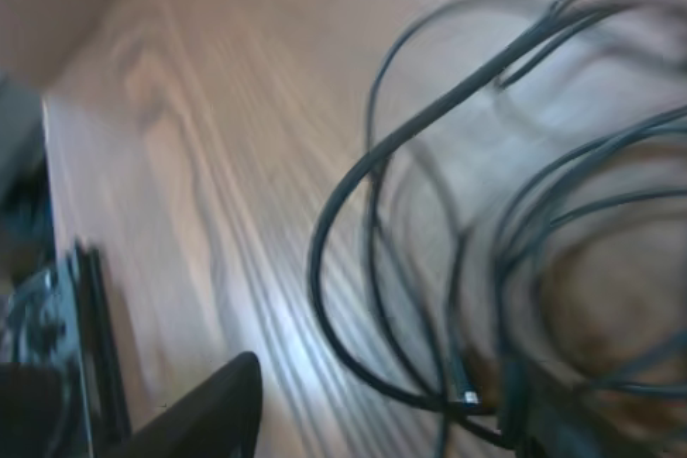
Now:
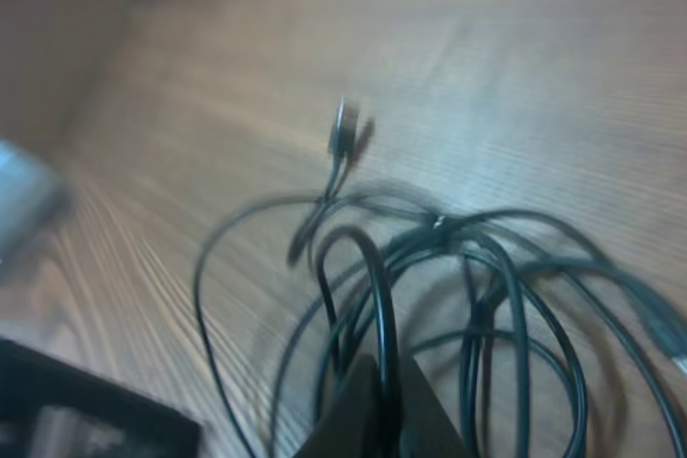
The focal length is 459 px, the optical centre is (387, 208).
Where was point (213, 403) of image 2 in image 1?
[351, 212]
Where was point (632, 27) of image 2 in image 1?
out of view
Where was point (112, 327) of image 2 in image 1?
[225, 122]
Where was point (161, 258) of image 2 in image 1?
[296, 61]
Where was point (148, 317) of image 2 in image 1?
[274, 118]
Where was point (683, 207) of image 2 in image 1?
out of view
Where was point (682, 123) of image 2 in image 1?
out of view
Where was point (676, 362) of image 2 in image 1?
out of view
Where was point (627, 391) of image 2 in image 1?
out of view
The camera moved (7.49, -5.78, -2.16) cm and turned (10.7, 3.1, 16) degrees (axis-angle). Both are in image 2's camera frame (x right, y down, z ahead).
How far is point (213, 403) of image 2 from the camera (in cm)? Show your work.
Same point in image 1: (351, 212)
Lens distortion: small
Without the rotation = (351, 212) rotated by (-10.7, -3.1, -16) degrees = (340, 312)
Parallax in x = 340 - 213 = 127 px
Pixels from centre = 340 - 387 = -47 px
Depth = (focal length × move right - pixels from centre × move ahead) / parallax = (459 × 7.49 - (-47) × (-2.16)) / 127 = (3437.91 - 101.52) / 127 = 3336.39 / 127 = 26.3 cm
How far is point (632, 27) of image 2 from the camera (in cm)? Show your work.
Same point in image 1: out of view, so can't triangulate
Depth by eye ≈ 18.9 cm
